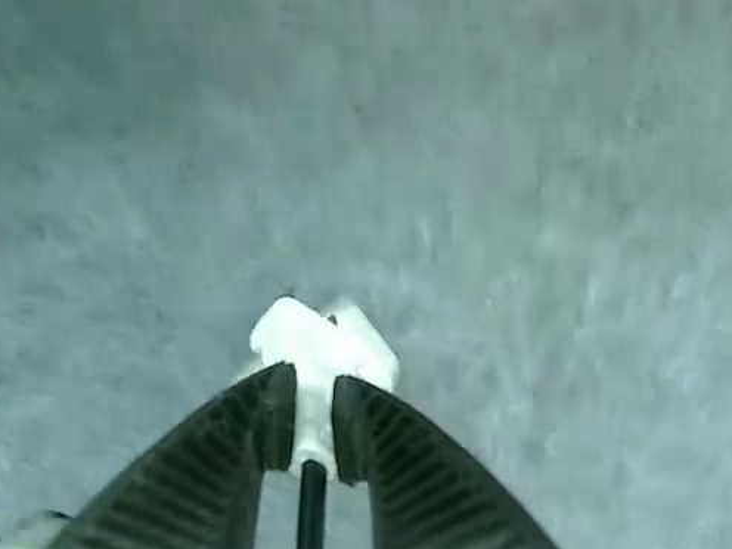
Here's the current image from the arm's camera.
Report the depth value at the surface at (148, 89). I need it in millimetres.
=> 227 mm.
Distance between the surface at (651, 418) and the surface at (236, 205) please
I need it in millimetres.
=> 155 mm.
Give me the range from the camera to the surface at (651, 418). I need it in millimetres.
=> 220 mm.
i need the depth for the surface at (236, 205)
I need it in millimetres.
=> 227 mm.
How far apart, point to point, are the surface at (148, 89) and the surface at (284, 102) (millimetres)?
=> 48 mm.
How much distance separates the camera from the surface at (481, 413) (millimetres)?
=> 227 mm.
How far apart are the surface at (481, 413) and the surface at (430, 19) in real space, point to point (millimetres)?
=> 131 mm.
